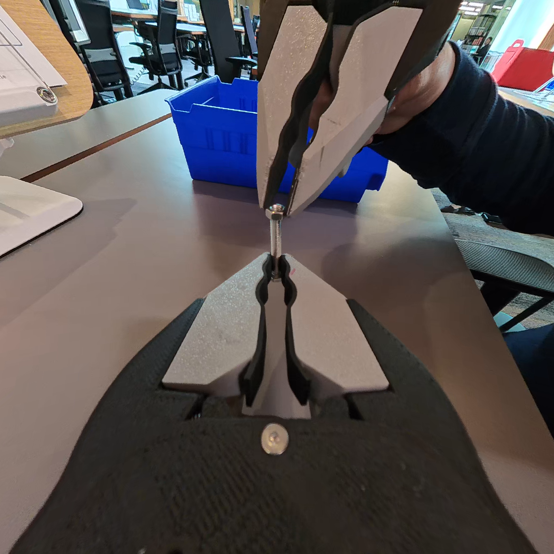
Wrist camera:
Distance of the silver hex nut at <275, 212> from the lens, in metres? 0.116 metres
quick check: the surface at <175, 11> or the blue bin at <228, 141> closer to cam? The blue bin at <228, 141>
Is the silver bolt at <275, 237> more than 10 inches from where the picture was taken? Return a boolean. False
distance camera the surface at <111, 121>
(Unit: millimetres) 508 millimetres
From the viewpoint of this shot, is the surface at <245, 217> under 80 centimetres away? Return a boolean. True
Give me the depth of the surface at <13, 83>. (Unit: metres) 0.188 metres
